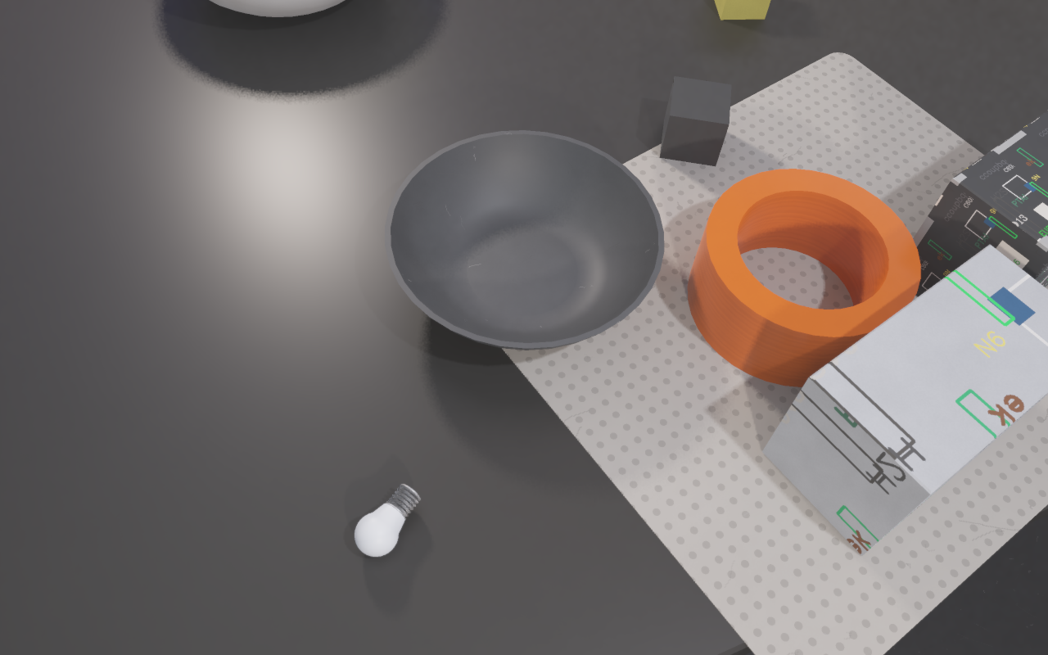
Operator: Does the cube at (696,121) stretch wider than 0.73 inches?
Robot: Yes
Operator: How far is the box at (917,398) to the cube at (696,121)? (Unit: inches)
Robot: Just about 8.5 inches.
Operator: Does the bowl at (524,239) or the box at (917,398) sit farther from the camera?
Robot: The bowl, I'd say.
Operator: Camera-to-bulb range? (Unit: inches)
Robot: Around 15.1 inches.
